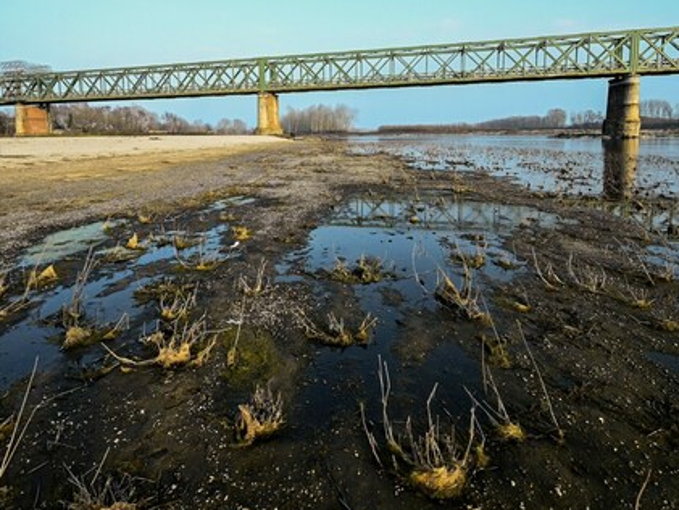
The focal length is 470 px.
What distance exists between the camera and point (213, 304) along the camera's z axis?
6.03 meters

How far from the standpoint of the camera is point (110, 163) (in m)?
24.4

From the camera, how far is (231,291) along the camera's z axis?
21.4 feet

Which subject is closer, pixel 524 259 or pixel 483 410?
pixel 483 410

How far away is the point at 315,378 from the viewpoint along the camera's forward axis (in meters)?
4.44

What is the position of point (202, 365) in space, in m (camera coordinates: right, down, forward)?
(-1.36, 1.09, 4.57)

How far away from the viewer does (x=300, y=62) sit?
256ft

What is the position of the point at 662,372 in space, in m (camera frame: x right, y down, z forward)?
(2.91, 1.06, 4.61)

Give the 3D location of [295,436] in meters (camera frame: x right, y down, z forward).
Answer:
(-0.34, 1.37, 3.58)

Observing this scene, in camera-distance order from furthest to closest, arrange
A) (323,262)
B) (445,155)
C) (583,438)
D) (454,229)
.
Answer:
1. (445,155)
2. (454,229)
3. (323,262)
4. (583,438)

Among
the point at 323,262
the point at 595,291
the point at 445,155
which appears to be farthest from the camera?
the point at 445,155

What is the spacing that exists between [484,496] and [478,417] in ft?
2.95

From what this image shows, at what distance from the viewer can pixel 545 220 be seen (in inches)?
457

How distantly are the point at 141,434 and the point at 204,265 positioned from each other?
4203 mm

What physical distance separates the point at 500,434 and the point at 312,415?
143 cm

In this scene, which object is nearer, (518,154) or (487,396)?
(487,396)

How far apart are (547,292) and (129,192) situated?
1337cm

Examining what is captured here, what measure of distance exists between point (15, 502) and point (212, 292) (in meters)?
3.82

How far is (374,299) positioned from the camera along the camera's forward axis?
6496 millimetres

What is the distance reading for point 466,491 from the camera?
10.1 ft

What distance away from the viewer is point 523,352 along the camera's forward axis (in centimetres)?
497

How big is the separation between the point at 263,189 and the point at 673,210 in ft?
39.5

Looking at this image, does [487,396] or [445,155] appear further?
[445,155]
